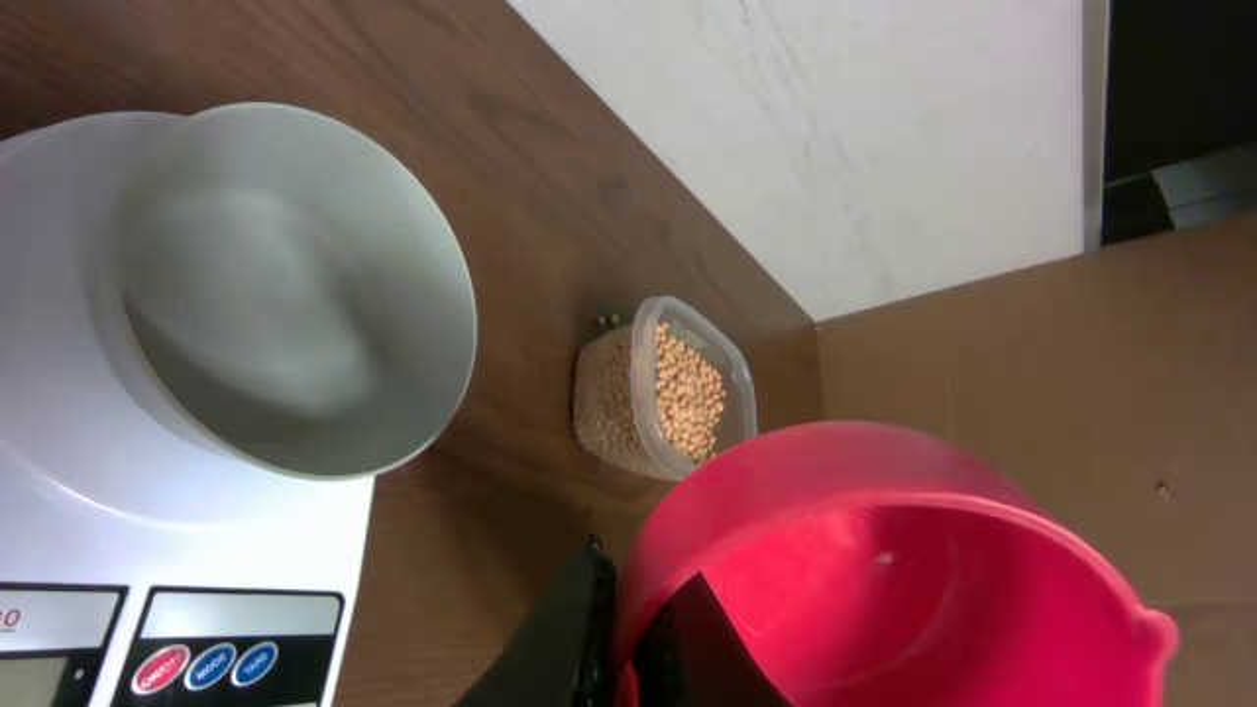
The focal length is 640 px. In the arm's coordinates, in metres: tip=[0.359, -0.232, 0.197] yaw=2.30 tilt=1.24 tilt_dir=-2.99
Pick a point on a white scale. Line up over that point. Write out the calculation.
White scale: pixel (181, 556)
Spot straight below the gripper: (91, 615)
Gap right in the image ≈ 0.018 m
Gap up in the image ≈ 0.019 m
Image right, in the arm's axes = (cos(yaw), sin(yaw)) = (cos(2.30), sin(2.30)) = (-0.666, 0.746)
Image up, in the arm's axes = (-sin(yaw), cos(yaw)) = (-0.746, -0.666)
Move = gap right · image right + gap up · image up = 0.018 · (-0.666, 0.746) + 0.019 · (-0.746, -0.666) = (-0.026, 0.001) m
Goal = tip + move = (0.359, -0.232) + (-0.026, 0.001) = (0.333, -0.231) m
Distance to move = √((-0.026)² + 0.001²) = 0.026 m
Already lined up (within 0.02 m)? 0.026 ≥ 0.02, so no
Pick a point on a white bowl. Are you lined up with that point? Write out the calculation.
White bowl: pixel (299, 301)
Spot straight below the gripper: (91, 615)
Gap right in the image ≈ 0.021 m
Gap up in the image ≈ 0.109 m
Image right, in the arm's axes = (cos(yaw), sin(yaw)) = (cos(2.30), sin(2.30)) = (-0.666, 0.746)
Image up, in the arm's axes = (-sin(yaw), cos(yaw)) = (-0.746, -0.666)
Move = gap right · image right + gap up · image up = 0.021 · (-0.666, 0.746) + 0.109 · (-0.746, -0.666) = (-0.095, -0.057) m
Goal = tip + move = (0.359, -0.232) + (-0.095, -0.057) = (0.264, -0.289) m
Distance to move = √((-0.095)² + (-0.057)²) = 0.111 m
Lined up (within 0.02 m)? 0.111 ≥ 0.02, so no
